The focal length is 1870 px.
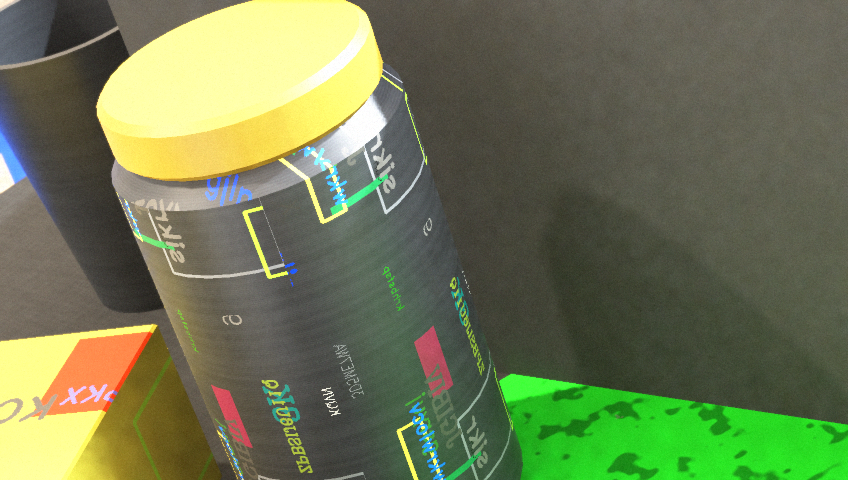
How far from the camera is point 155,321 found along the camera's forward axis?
0.647m

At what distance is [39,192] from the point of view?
639 mm

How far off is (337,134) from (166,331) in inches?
8.78

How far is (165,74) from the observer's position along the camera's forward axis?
1.484ft

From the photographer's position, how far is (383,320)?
451 mm

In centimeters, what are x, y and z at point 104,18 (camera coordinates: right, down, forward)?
(-11.3, -7.8, 66.0)

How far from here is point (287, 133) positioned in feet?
1.396

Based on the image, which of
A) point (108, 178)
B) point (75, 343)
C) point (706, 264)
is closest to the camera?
point (706, 264)

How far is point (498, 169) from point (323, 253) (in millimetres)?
89

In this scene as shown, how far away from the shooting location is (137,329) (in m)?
0.527

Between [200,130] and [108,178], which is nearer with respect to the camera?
[200,130]

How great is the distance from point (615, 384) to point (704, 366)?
33 mm

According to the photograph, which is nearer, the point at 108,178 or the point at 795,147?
the point at 795,147

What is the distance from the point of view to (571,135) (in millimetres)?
489

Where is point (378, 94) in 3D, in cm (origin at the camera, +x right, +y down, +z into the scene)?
(-1.1, -3.5, 44.7)

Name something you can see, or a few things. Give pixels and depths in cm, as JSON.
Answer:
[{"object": "jar", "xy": [305, 249], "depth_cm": 43.5}]

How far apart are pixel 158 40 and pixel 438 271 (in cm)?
9.2

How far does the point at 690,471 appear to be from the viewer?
1.625 feet
